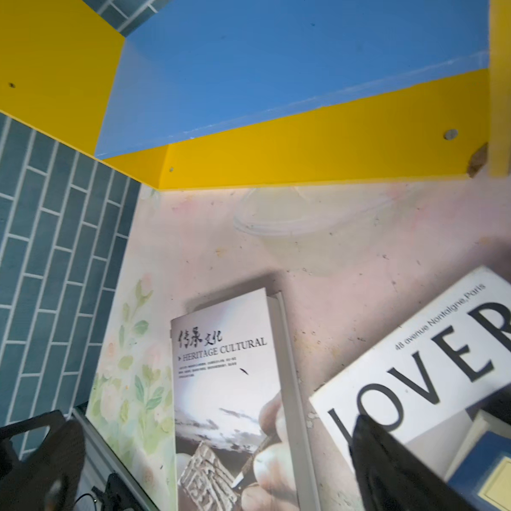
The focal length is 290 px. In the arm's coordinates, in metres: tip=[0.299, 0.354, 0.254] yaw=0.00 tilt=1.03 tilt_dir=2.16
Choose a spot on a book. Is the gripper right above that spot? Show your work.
Book: pixel (244, 465)
Going straight down, the gripper lands at: (381, 394)
Offset right in the image ~ -0.144 m
Offset up in the image ~ -0.071 m
Image right, in the arm's axes = (cos(yaw), sin(yaw)) = (cos(0.00), sin(0.00)) = (1.000, 0.000)
Image up, in the arm's axes = (-sin(yaw), cos(yaw)) = (0.000, 1.000)
Move = offset right * image right + offset up * image up = -0.144 * (1.000, 0.000) + (-0.071) * (0.000, 1.000) = (-0.144, -0.071) m
Goal = tip + move = (0.299, 0.354) + (-0.144, -0.071) = (0.155, 0.283) m
Length of the move = sqrt((-0.144)**2 + (-0.071)**2) = 0.161 m
Lined up (within 0.02 m)? 0.161 >= 0.02, so no
